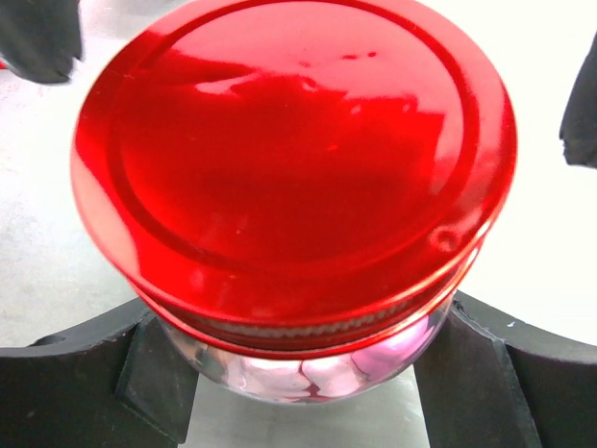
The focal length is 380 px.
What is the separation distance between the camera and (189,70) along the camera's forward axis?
0.191 feet

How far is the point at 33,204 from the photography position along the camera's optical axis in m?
0.204

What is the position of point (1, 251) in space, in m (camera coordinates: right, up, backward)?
(-0.152, -0.014, -0.193)

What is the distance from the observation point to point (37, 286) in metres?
0.183

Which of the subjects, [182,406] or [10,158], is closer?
[182,406]

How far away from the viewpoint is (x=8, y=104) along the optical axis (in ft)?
0.785

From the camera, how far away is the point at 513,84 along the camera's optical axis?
22.6 centimetres

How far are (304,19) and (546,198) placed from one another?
0.181 metres

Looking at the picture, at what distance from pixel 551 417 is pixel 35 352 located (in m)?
0.085

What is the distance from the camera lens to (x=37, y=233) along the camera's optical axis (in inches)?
7.73

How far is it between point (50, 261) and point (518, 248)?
0.761ft

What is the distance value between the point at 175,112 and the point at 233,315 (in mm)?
31

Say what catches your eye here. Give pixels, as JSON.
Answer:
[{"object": "glass jar", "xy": [208, 360]}]

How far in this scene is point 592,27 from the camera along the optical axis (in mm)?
244

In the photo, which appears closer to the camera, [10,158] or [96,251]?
[96,251]

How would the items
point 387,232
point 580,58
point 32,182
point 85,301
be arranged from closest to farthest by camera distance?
point 387,232
point 85,301
point 32,182
point 580,58

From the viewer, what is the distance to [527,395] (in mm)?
62

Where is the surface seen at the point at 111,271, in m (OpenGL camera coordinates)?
(-0.092, -0.023, -0.185)
